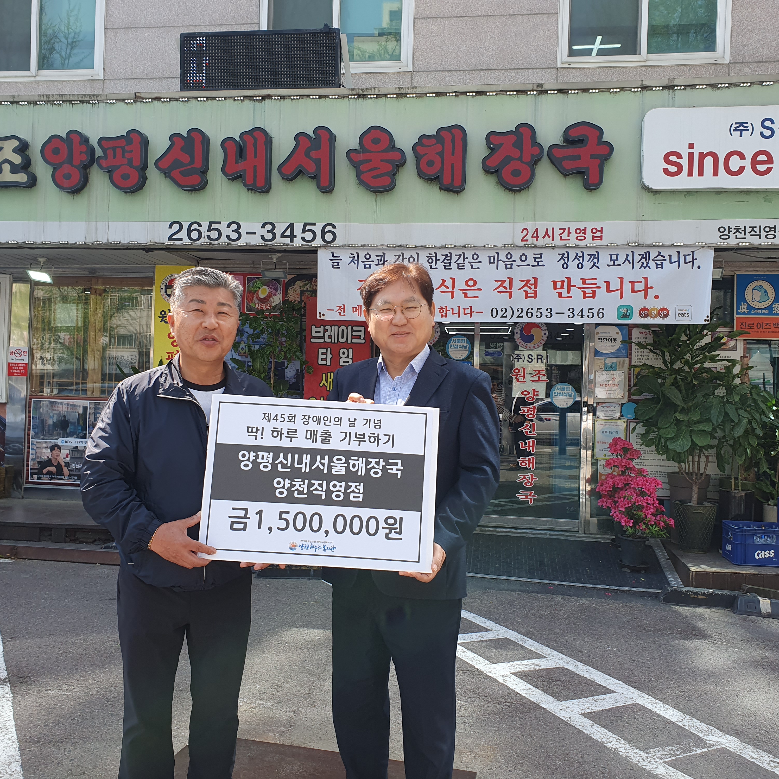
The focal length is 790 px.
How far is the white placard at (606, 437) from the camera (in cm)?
713.0
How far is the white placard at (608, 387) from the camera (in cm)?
713.0
